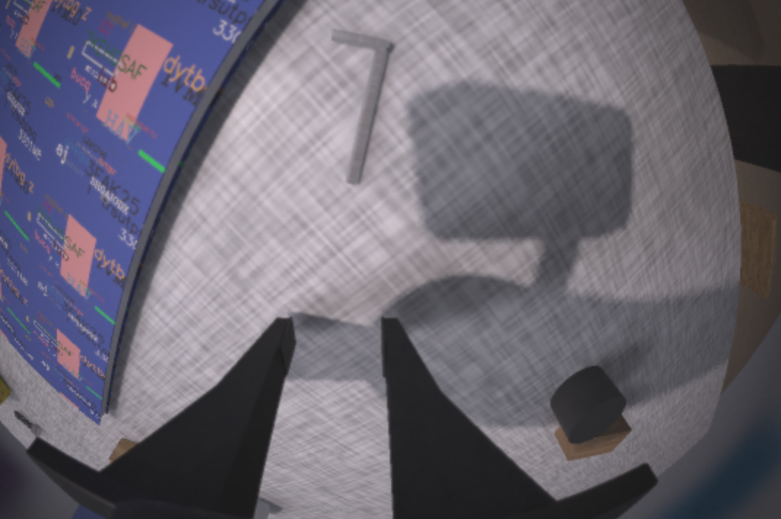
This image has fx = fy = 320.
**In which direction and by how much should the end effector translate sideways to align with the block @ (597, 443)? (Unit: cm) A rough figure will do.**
right 13

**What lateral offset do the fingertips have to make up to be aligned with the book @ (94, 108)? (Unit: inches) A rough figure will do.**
left 3

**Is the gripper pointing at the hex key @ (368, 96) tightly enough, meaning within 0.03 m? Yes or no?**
No.

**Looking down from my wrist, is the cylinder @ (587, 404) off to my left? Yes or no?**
No.

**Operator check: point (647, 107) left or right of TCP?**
right

